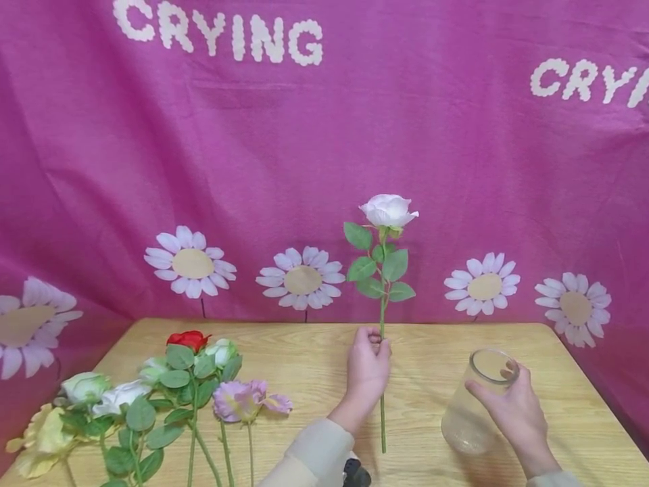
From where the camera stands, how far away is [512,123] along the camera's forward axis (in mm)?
554

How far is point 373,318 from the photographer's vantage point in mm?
802

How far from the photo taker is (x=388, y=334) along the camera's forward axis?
0.771 meters

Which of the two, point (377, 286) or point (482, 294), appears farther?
point (482, 294)

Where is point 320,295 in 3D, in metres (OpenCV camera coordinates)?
(-0.008, 0.128, 0.762)

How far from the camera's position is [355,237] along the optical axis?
513 mm

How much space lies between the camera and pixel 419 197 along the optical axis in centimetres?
60.6

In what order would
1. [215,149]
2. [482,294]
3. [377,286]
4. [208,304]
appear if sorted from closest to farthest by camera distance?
[377,286]
[215,149]
[482,294]
[208,304]

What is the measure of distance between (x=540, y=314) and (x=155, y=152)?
2.881 ft

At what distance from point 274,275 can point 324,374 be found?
0.239 m

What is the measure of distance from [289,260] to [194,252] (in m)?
0.187

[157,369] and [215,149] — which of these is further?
[157,369]

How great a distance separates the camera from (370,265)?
0.499 m

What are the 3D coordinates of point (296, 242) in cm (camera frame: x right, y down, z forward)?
(-5.4, -0.2, 68.3)

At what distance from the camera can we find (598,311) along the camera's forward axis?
0.617 m

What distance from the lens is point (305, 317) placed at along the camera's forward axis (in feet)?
2.615

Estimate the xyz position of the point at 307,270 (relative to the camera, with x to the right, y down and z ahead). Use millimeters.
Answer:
(-34, 63, 720)

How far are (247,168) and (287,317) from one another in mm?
394

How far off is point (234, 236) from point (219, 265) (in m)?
0.112

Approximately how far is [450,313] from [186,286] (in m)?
0.588

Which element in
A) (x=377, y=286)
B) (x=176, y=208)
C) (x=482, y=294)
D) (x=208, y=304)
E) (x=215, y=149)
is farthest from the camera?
(x=208, y=304)

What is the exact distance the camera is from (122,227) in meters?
0.658

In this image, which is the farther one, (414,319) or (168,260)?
(414,319)
